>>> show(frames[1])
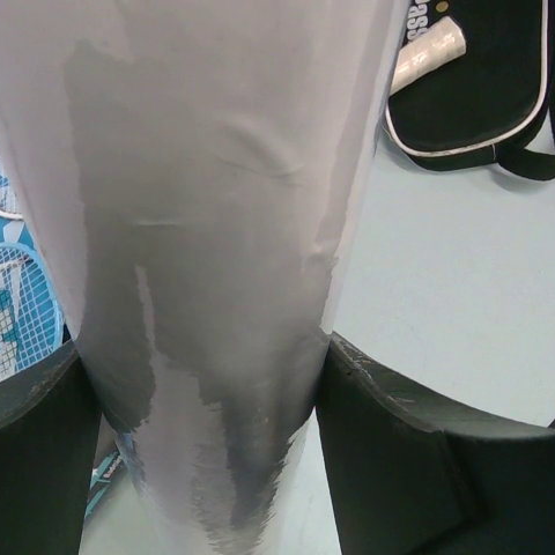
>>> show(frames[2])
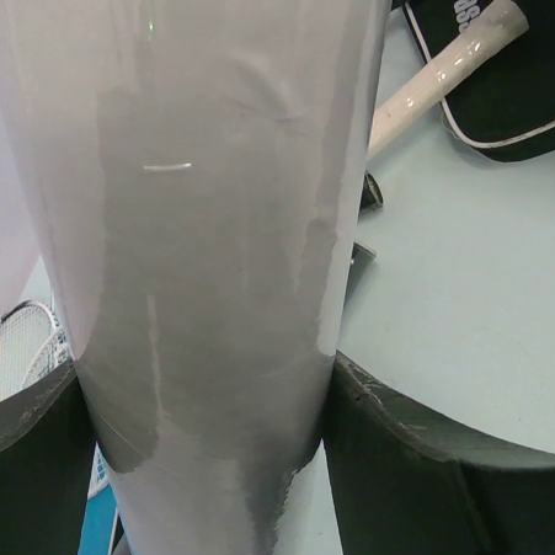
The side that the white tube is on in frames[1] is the left.
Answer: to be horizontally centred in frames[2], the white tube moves right.
